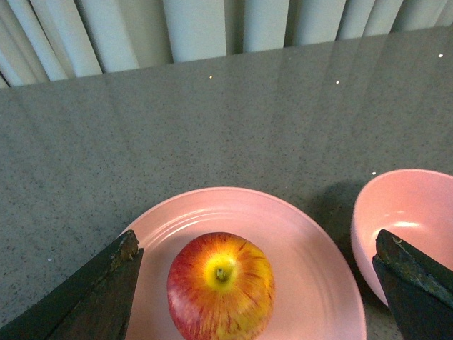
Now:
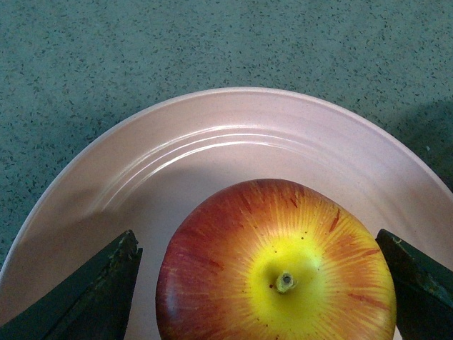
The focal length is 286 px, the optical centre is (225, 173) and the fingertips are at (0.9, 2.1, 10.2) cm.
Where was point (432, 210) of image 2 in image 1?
[322, 248]
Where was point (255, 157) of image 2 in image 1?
[222, 225]
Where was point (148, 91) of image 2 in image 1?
[159, 192]
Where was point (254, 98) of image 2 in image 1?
[219, 193]
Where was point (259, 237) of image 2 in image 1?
[209, 254]
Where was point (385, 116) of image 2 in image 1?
[304, 195]
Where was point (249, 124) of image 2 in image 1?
[218, 207]
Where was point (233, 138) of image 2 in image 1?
[209, 216]
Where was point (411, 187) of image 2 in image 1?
[310, 236]
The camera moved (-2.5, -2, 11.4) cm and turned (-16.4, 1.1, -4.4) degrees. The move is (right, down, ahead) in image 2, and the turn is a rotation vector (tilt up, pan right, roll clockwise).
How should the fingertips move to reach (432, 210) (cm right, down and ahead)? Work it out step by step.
Match in image 1: (322, 248)
Lens distortion: small
Without the rotation = (322, 248) rotated by (16.4, -1.1, 4.4) degrees = (310, 171)
Disparity in x = 310 - 432 = -122 px
Pixels from centre = 310 - 225 = 85 px
Depth = (focal length * move right - pixels from centre * move ahead) / disparity = (286 * (-2.5) - 85 * 11.4) / (-122) = (-715 - 969) / (-122) = -1684 / (-122) = 13.8 cm
Right of the camera = (x - centre x) * depth / focal length = (432 - 225) * 13.8 / 286 = 10.0 cm
Down from the camera = (y - centre y) * depth / focal length = (210 - 173) * 13.8 / 286 = 1.8 cm
From the fingertips = (right, down, depth) - fingertips = (10.0, 1.8, 13.8) - (0.9, 2.1, 10.2) = (9.1, -0.3, 3.6) cm
Between the fingers? no
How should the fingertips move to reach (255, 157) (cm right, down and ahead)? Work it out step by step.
Match in image 1: (222, 225)
Lens distortion: small
Without the rotation = (222, 225) rotated by (16.4, -1.1, 4.4) degrees = (216, 142)
Disparity in x = 216 - 255 = -39 px
Pixels from centre = 216 - 225 = -9 px
Depth = (focal length * move right - pixels from centre * move ahead) / disparity = (286 * (-2.5) - (-9) * 11.4) / (-39) = (-715 - (-102.6)) / (-39) = -612.4 / (-39) = 15.7 cm
Right of the camera = (x - centre x) * depth / focal length = (255 - 225) * 15.7 / 286 = 1.6 cm
Down from the camera = (y - centre y) * depth / focal length = (157 - 173) * 15.7 / 286 = -0.9 cm
From the fingertips = (right, down, depth) - fingertips = (1.6, -0.9, 15.7) - (0.9, 2.1, 10.2) = (0.7, -3.0, 5.5) cm
Between the fingers? no
